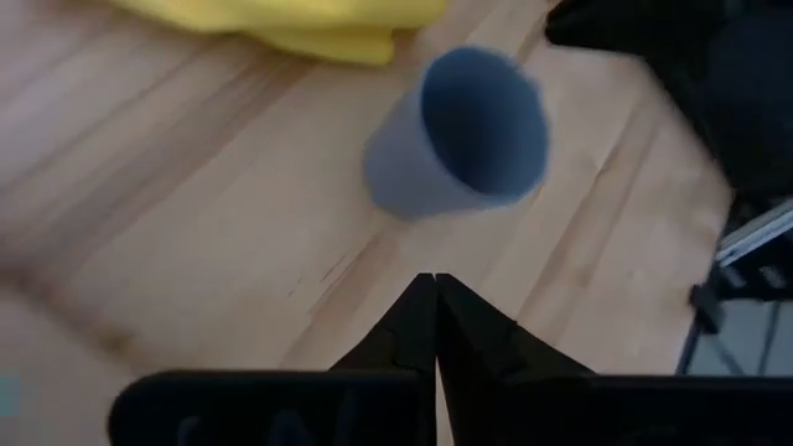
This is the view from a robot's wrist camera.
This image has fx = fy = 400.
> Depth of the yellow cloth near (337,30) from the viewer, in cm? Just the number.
26.3
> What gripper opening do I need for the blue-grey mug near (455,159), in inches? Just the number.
4.4
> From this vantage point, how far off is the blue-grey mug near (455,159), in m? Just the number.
0.298
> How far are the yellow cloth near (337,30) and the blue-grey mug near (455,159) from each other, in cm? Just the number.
11.9
